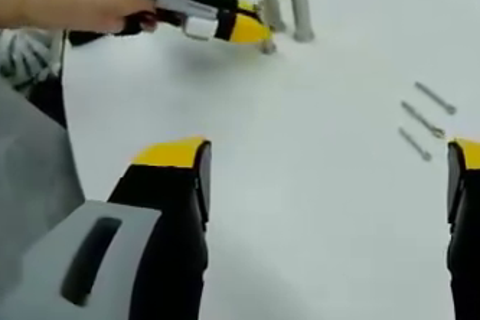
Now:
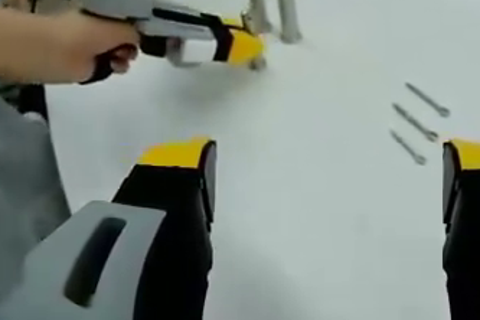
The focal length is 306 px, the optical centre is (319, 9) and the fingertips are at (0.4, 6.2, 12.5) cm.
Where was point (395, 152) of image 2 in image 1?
[402, 149]
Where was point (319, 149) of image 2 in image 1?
[327, 144]
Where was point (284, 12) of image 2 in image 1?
[297, 12]
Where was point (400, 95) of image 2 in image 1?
[408, 93]
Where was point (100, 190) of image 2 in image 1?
[112, 178]
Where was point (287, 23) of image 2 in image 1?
[300, 23]
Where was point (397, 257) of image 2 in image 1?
[399, 252]
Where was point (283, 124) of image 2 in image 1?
[292, 119]
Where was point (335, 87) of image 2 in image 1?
[345, 84]
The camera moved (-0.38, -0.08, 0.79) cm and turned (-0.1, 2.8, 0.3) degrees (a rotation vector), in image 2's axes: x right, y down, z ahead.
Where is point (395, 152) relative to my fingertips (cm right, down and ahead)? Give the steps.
In image 1: (402, 149)
Lens distortion: too large to triangulate
Depth ≈ 20.8 cm
Right of the camera ≈ 5.8 cm
Down from the camera ≈ 10.8 cm
From the fingertips = (right, down, depth) - fingertips = (5.8, 10.8, 20.8) - (0.4, 6.2, 12.5) = (5.4, 4.6, 8.3) cm
Between the fingers? no
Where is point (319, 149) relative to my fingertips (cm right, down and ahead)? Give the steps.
In image 1: (327, 144)
Lens distortion: too large to triangulate
Depth ≈ 21.8 cm
Right of the camera ≈ 0.0 cm
Down from the camera ≈ 10.7 cm
From the fingertips = (right, down, depth) - fingertips = (0.0, 10.7, 21.8) - (0.4, 6.2, 12.5) = (-0.4, 4.5, 9.3) cm
Between the fingers? no
